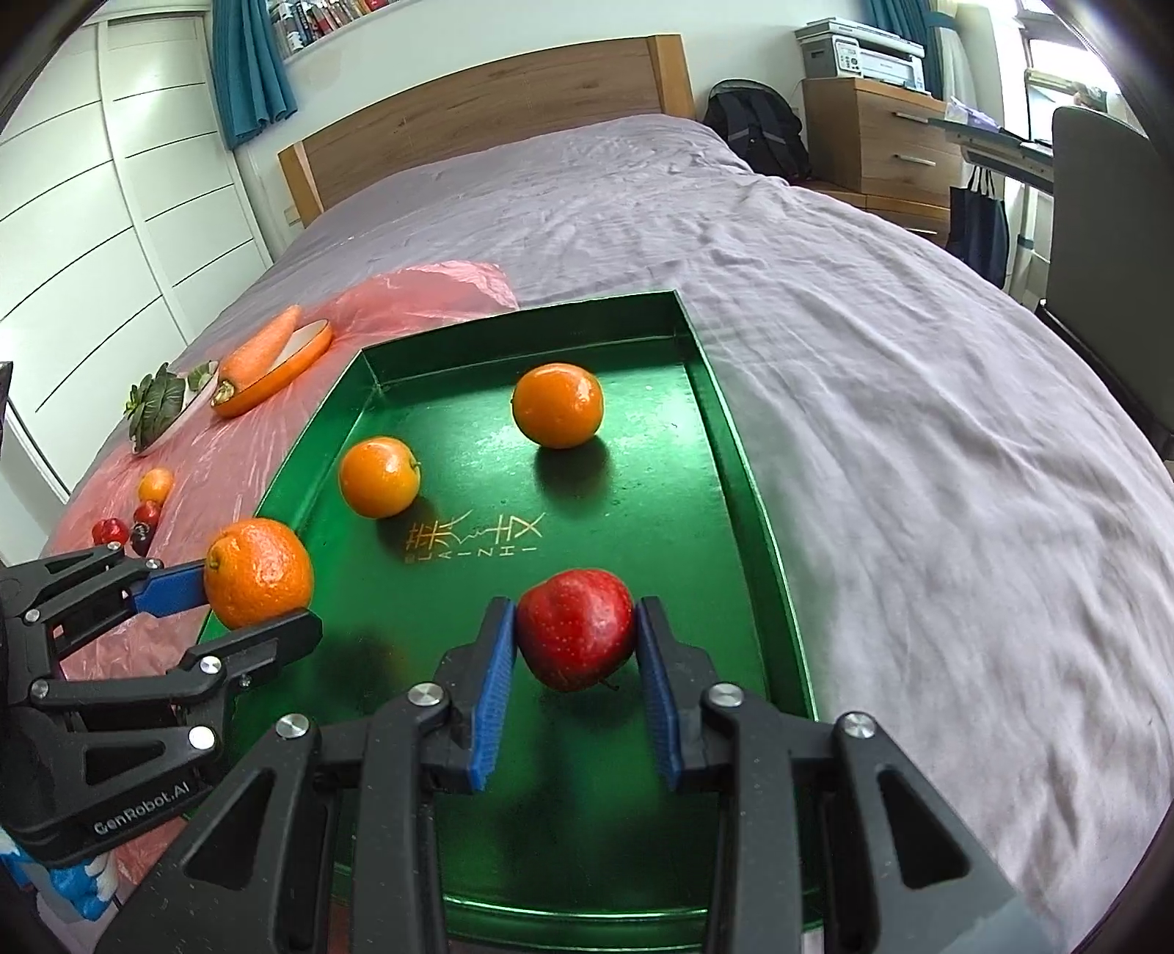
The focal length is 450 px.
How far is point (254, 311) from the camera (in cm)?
71.0
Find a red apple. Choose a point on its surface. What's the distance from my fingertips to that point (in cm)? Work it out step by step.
Where the fingertips would meet: pixel (576, 617), depth ≈ 12.9 cm
Red apple: pixel (577, 637), depth ≈ 10.6 cm
Ahead = object depth − fingertip depth = 10.6 − 12.9 = -2.3 cm
Right of the fingertips ≈ 0.0 cm
Down from the fingertips ≈ -0.2 cm
Total distance = √(ahead² + right² + down²) = √((-2.3)² + 0.0² + (-0.2)²) = 2.3 cm
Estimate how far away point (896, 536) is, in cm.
13.6
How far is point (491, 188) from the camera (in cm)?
89.9
